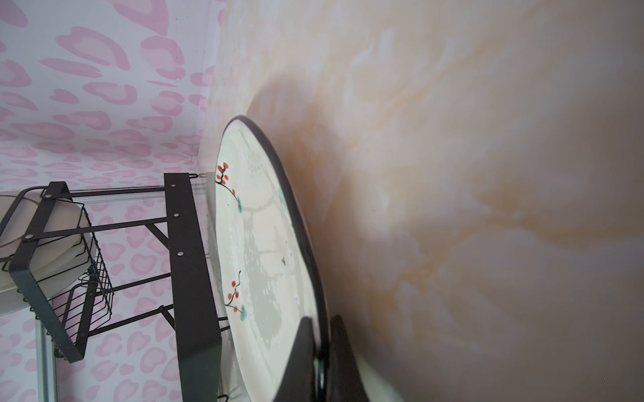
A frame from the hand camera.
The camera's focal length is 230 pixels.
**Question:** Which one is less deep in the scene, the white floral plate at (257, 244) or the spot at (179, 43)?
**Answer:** the white floral plate at (257, 244)

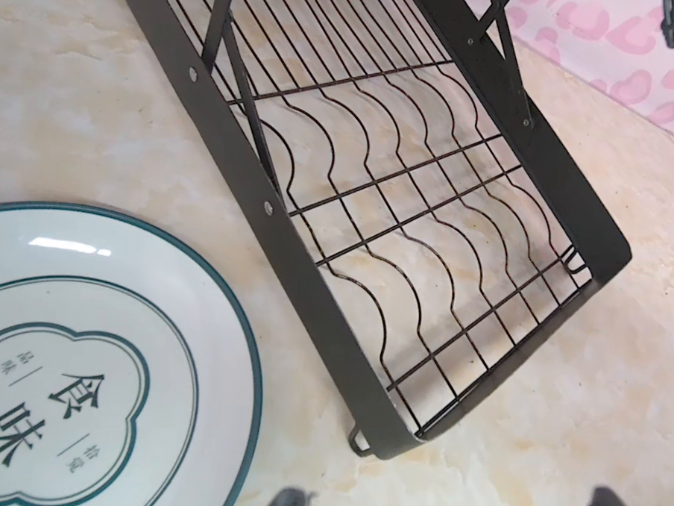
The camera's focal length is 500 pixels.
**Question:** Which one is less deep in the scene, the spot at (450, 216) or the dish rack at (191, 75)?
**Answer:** the dish rack at (191, 75)

